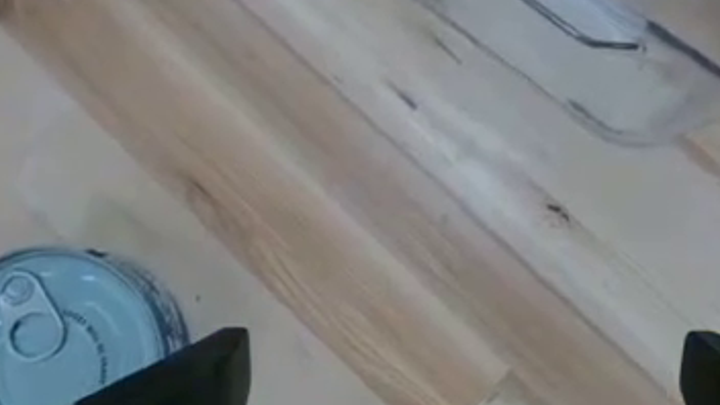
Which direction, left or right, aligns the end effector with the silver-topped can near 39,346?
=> left
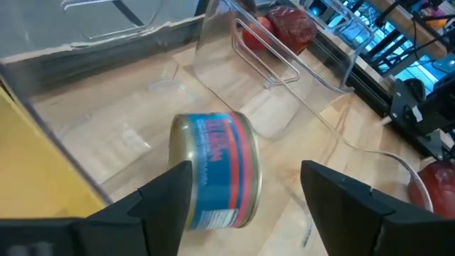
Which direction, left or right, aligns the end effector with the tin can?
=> left
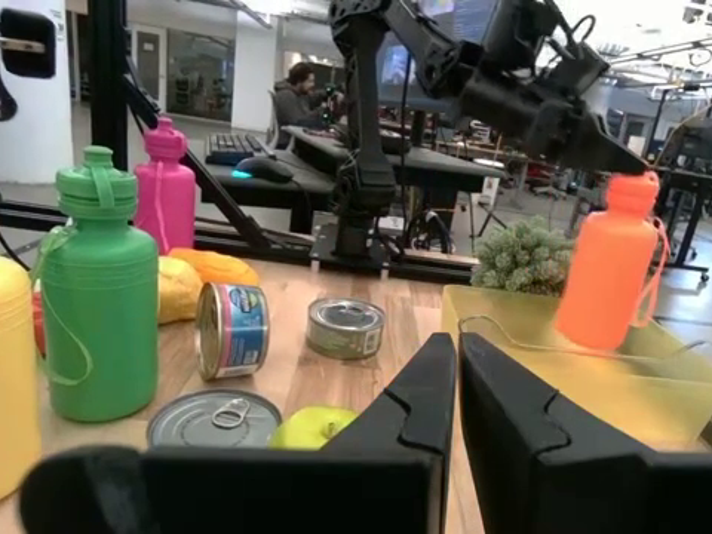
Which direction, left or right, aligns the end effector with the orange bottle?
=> right
